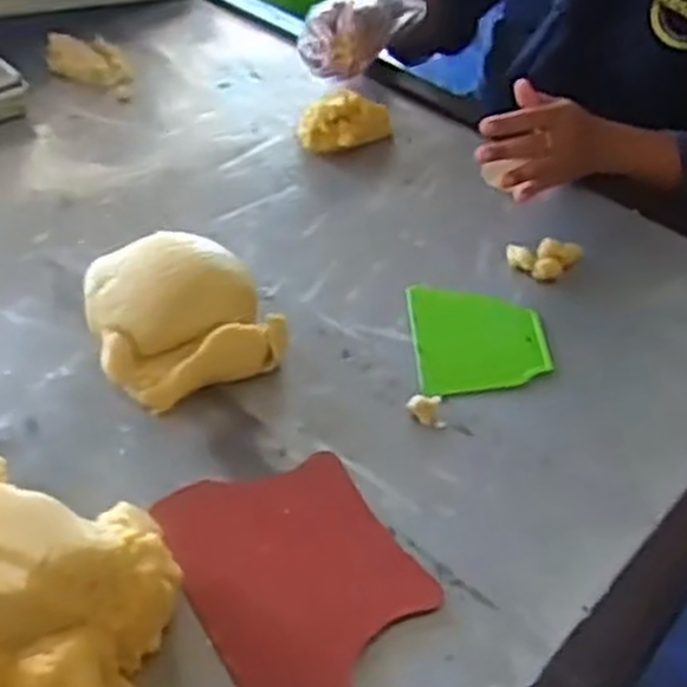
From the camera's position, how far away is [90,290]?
0.68 meters

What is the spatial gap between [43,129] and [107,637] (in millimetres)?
571

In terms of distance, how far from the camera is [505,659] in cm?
53.5

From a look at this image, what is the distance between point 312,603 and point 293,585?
0.054 ft

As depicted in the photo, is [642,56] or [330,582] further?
[642,56]

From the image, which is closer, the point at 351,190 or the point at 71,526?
the point at 71,526

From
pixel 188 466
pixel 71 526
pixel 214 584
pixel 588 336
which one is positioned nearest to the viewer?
pixel 71 526

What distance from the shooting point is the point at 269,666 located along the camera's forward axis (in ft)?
1.71

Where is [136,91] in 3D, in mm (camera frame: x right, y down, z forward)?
(-217, -264, 972)

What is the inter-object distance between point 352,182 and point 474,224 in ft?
0.41

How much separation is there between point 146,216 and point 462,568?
16.73 inches

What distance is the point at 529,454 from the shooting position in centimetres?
65.0

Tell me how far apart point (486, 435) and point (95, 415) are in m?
0.28

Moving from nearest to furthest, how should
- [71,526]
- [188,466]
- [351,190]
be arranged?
[71,526] < [188,466] < [351,190]

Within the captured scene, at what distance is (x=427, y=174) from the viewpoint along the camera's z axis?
35.65 inches

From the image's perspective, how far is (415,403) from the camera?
0.67 meters

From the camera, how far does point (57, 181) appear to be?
84.1 centimetres

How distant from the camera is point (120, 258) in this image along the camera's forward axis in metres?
0.70

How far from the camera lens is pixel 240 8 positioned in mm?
1115

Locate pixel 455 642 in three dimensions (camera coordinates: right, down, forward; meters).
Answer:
(0.066, 0.176, 0.544)

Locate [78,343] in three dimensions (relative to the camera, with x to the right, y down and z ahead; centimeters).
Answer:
(-19.8, 0.0, 69.0)

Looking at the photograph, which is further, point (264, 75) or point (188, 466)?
point (264, 75)

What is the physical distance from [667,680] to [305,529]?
0.87 m
